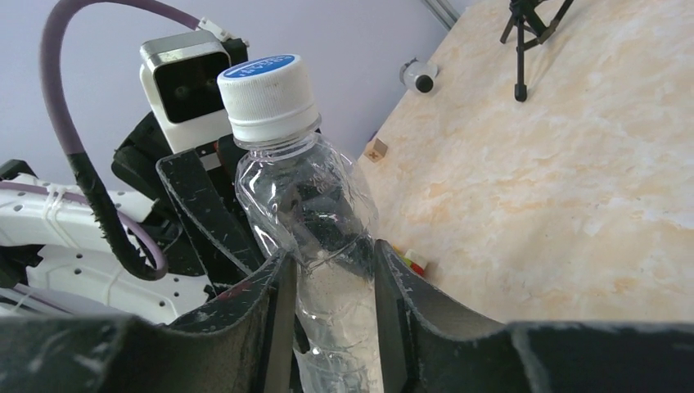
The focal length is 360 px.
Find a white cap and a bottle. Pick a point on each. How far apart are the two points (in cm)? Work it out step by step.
White cap: at (266, 92), depth ≈ 10.9 cm
Bottle: at (302, 190), depth ≈ 12.3 cm
Offset in the image plane ≈ 3.2 cm
Depth offset = 12.3 − 10.9 = 1.4 cm
Distance = √(offset in the image plane² + depth offset²) = √(3.2² + 1.4²) = 3.5 cm
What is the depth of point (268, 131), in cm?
11.3
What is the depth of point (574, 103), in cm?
37.6
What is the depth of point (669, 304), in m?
0.217
